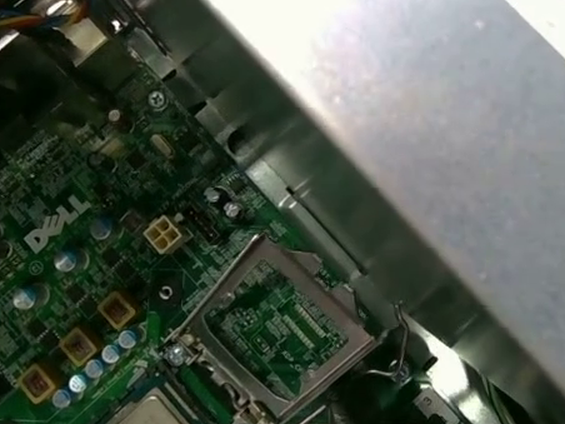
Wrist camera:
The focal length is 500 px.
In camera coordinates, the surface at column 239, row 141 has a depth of 191 millimeters.
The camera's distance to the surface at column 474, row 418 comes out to 178 millimeters.
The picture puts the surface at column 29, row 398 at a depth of 183 millimeters.
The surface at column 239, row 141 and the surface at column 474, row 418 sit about 135 millimeters from each other.
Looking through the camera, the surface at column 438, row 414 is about 161 millimeters away.
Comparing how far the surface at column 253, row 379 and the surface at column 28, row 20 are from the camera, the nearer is the surface at column 28, row 20.
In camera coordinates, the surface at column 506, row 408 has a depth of 167 millimeters.
